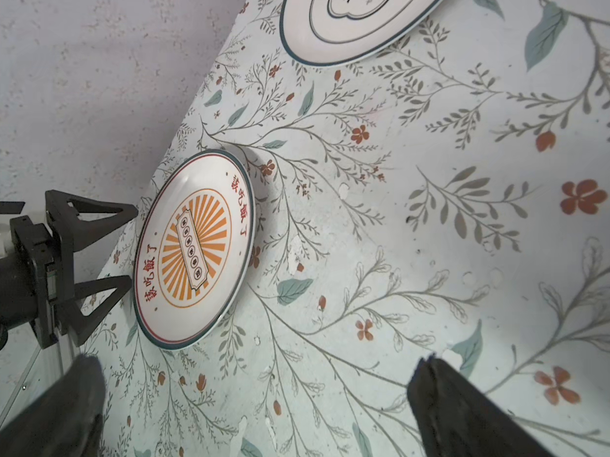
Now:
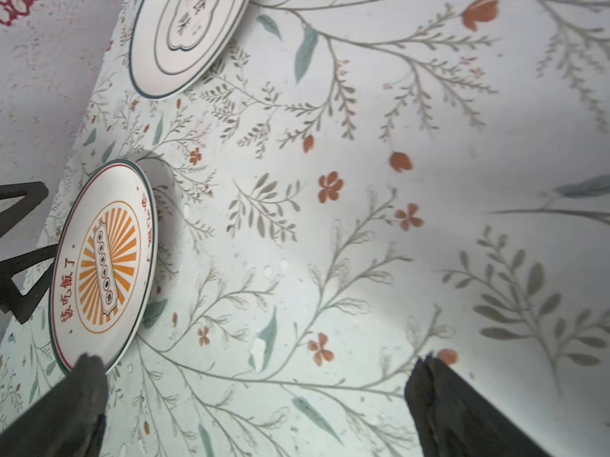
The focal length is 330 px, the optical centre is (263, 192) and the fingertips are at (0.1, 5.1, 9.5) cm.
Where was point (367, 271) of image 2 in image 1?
out of view
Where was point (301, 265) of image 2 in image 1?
[527, 282]
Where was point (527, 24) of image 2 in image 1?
out of view
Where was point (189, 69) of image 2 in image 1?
[361, 40]
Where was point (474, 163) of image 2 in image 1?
out of view
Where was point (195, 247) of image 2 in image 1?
[355, 232]
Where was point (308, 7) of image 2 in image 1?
out of view
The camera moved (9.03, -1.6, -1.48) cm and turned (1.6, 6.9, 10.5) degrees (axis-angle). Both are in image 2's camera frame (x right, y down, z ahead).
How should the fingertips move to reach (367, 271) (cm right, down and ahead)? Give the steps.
Same point in image 1: out of view, so can't triangulate
Depth by eye ≈ 16.2 cm
Right of the camera ≈ 5.1 cm
Down from the camera ≈ 3.6 cm
From the fingertips = (right, down, depth) − fingertips = (5.1, 3.6, 16.2) − (0.1, 5.1, 9.5) = (5.0, -1.5, 6.7) cm
Between the fingers? no
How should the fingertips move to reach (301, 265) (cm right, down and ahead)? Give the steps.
Same point in image 1: (527, 282)
Lens distortion: small
Without the rotation = (527, 282) rotated by (-1.6, -6.9, -10.5) degrees = (480, 241)
Disparity in x = 480 − 301 = 179 px
Pixels from centre = 480 − 263 = 217 px
Depth = (focal length × move right − pixels from centre × move ahead) ÷ disparity = (330 × 9.03 − 217 × (-1.48)) ÷ 179 = (2979.9 − (-321.16)) ÷ 179 = 3301.06 ÷ 179 = 18.4 cm
Right of the camera ≈ 2.1 cm
Down from the camera ≈ 3.8 cm
From the fingertips = (right, down, depth) − fingertips = (2.1, 3.8, 18.4) − (0.1, 5.1, 9.5) = (2.0, -1.3, 8.9) cm
Between the fingers? no
